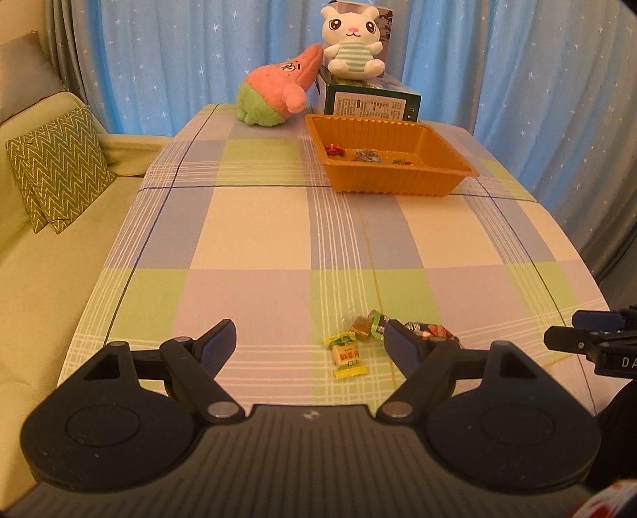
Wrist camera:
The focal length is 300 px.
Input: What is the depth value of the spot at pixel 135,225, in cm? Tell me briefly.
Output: Somewhere near 38.3cm.
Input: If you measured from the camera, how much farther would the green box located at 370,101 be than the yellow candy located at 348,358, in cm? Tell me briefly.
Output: The green box located at 370,101 is farther by 28.2cm.
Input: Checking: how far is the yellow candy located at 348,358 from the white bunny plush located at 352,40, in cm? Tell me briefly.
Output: Around 57.6cm, point to point.
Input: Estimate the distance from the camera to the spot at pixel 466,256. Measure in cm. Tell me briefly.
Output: Its depth is about 39.2cm.
